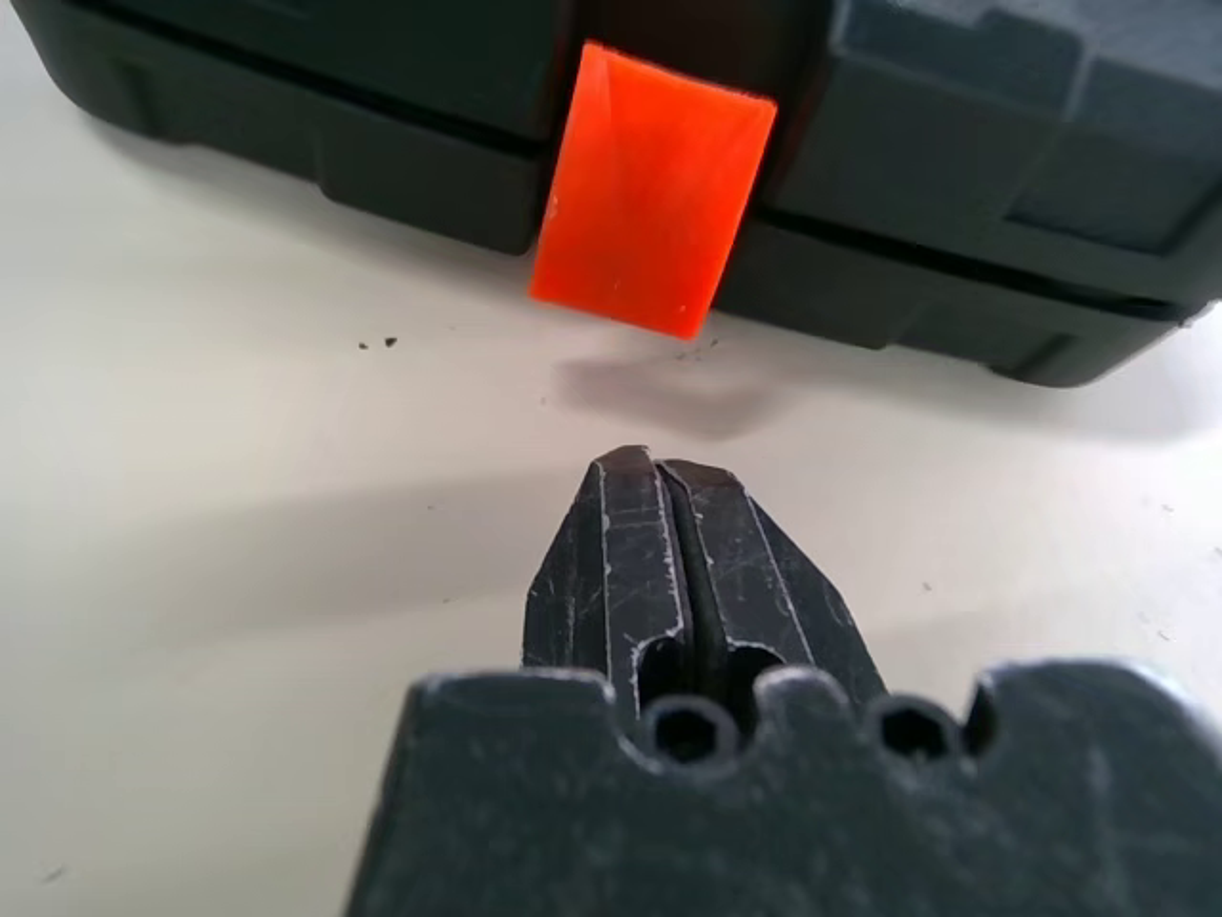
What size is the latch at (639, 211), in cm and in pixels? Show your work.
Physical span ~ 3.8 cm
Edges: (608, 317), (681, 76)
Span in the image = sqrt((681 - 608)**2 + (317 - 76)**2) = 252 px
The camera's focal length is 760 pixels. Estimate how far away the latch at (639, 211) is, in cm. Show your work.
Distance from the camera = focal length * physical span / span in the image = 760 * 3.8 / 252 = 11.5 cm
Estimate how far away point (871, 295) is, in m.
0.14
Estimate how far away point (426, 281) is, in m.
0.14
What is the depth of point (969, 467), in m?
0.15
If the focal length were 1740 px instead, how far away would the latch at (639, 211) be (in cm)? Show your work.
Distance from the camera = focal length * physical span / span in the image = 1740 * 3.8 / 252 = 26.2 cm
